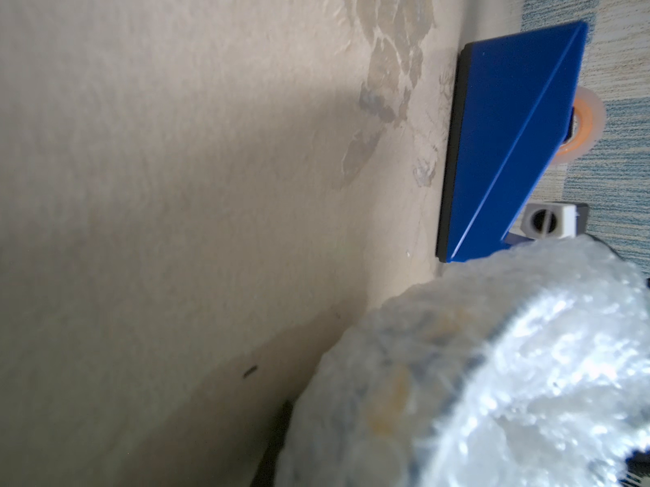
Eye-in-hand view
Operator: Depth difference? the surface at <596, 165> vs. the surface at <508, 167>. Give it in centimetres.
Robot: 30.9 cm.
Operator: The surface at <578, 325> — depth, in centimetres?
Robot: 7.4 cm.
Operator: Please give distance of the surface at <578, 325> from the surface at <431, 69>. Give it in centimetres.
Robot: 12.6 cm.
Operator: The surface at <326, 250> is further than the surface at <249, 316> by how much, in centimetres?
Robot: 2.1 cm.
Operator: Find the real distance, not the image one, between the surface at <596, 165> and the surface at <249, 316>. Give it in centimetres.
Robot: 69.6 cm.
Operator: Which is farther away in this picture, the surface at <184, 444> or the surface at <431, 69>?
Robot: The surface at <431, 69>.
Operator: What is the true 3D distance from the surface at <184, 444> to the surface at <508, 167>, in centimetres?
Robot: 22.9 cm.
